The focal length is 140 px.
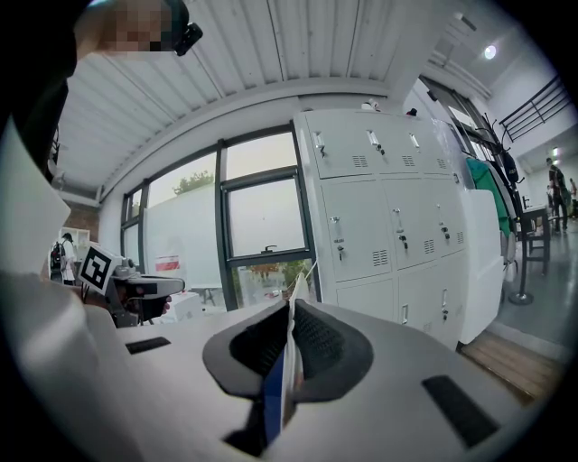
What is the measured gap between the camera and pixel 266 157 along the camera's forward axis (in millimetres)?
1462

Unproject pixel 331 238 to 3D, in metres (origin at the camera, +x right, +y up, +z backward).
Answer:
(0.171, -0.026, -0.562)

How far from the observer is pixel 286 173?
1.352 metres

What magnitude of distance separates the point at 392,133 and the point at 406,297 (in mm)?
879

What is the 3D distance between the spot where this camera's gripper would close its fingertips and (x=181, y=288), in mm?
235

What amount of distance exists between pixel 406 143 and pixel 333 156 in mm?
480

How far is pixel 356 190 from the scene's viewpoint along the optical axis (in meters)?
0.566

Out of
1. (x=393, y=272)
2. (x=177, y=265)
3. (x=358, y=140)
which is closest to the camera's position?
(x=393, y=272)

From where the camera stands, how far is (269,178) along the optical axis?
4.520 ft

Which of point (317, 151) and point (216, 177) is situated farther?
point (216, 177)

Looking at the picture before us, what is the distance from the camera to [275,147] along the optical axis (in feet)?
4.803

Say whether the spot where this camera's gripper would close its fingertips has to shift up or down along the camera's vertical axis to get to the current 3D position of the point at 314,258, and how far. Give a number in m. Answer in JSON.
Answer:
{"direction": "down", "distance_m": 0.193}

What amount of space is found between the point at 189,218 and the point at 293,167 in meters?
1.428

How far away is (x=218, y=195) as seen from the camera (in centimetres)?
140.4

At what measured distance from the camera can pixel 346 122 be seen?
600 millimetres

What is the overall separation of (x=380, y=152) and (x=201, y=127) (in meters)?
1.935

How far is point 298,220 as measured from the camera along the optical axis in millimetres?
1342

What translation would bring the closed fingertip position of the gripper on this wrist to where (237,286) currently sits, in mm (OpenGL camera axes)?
(-580, -541, -1284)

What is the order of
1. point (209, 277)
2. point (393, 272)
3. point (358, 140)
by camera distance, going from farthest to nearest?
point (209, 277) → point (358, 140) → point (393, 272)

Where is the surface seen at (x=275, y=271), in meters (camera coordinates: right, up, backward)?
(-0.157, -0.392, -1.352)

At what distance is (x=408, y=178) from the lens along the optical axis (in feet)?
1.775

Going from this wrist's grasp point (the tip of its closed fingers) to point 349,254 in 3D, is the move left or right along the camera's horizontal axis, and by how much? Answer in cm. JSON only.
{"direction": "right", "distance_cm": 25.5}

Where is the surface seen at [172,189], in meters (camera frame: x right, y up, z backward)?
(-1.767, 0.652, -1.611)

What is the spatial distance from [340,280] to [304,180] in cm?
104.7

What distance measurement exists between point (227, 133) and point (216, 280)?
5.984ft

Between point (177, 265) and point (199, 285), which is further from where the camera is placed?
point (199, 285)

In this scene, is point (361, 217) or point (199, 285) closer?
point (361, 217)
